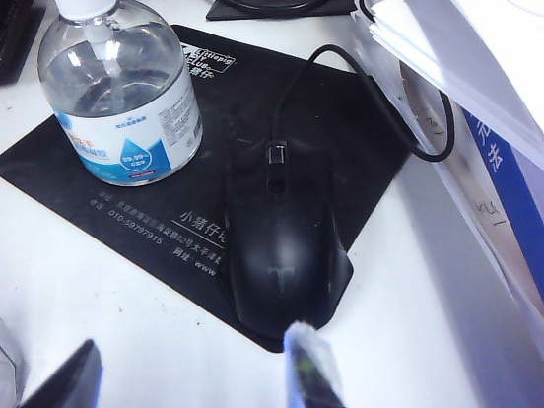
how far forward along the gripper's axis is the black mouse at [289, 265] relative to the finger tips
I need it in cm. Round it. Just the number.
9
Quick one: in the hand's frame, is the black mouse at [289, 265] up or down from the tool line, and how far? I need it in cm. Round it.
down by 6
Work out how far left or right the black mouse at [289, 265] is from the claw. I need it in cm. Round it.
right by 3
